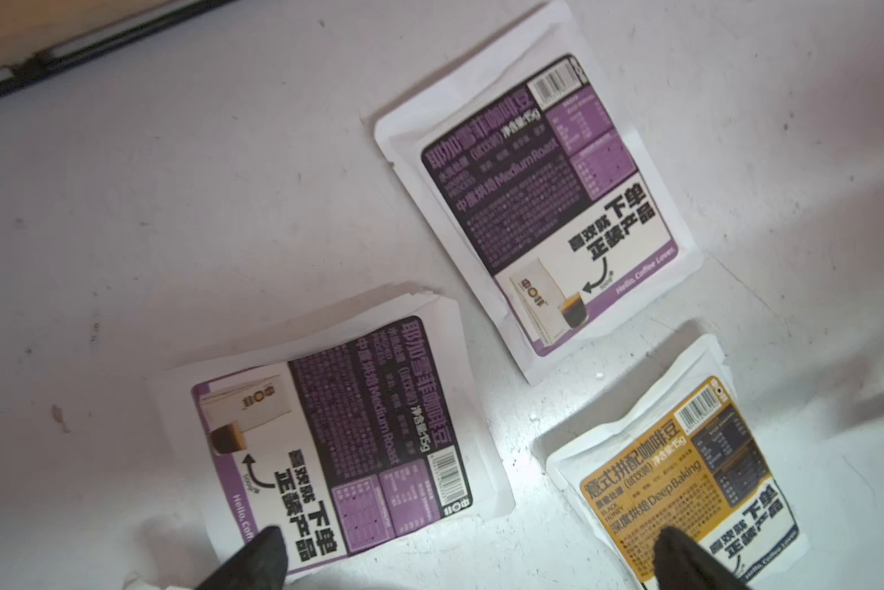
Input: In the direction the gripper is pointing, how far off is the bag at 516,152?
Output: Still 10.9 cm.
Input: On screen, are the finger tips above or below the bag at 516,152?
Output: In the photo, the finger tips are below the bag at 516,152.
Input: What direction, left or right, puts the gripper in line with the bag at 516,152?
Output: Right.
